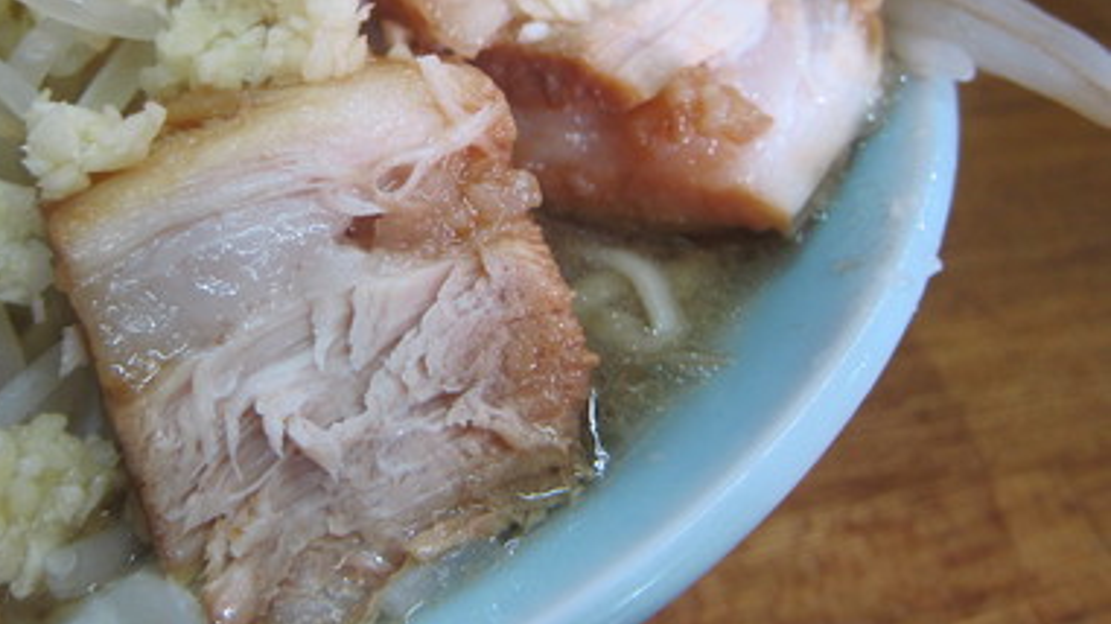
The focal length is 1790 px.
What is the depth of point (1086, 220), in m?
0.30
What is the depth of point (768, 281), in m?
0.23
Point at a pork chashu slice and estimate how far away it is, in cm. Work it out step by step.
Position in the image: (680, 53)
Endpoints: (389, 1), (879, 88)
Span in the image = sqrt((879 - 389)^2 + (88 - 1)^2) = 498 px
True span: about 6.6 cm
Depth = focal length * true span / span in the image = 1790 * 6.6 / 498 = 23.7 cm
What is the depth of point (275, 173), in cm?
21.1
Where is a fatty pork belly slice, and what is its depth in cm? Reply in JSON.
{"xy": [330, 345], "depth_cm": 20.9}
